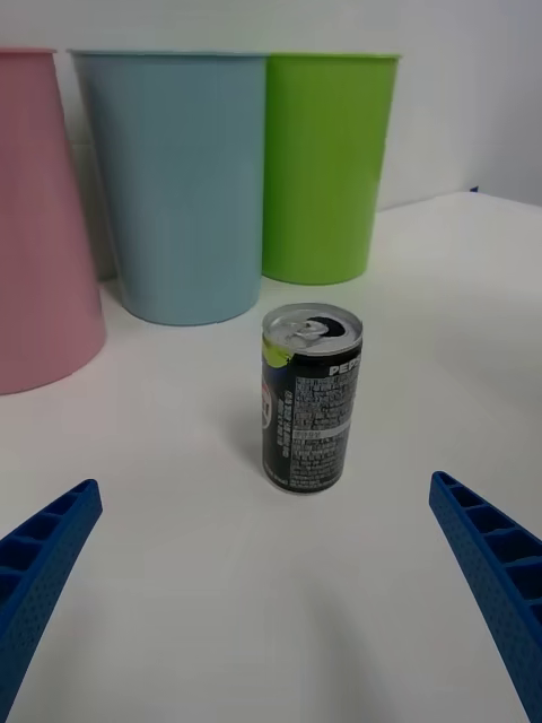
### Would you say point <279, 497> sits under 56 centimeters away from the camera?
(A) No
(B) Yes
B

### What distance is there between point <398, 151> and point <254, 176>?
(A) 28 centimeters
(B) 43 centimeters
B

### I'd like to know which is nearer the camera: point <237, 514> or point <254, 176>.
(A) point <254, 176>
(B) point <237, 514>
B

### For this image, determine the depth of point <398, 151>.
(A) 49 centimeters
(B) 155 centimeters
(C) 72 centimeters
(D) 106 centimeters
C

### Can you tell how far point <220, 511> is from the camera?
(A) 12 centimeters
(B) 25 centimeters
B

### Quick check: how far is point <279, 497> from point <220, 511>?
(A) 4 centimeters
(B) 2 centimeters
A

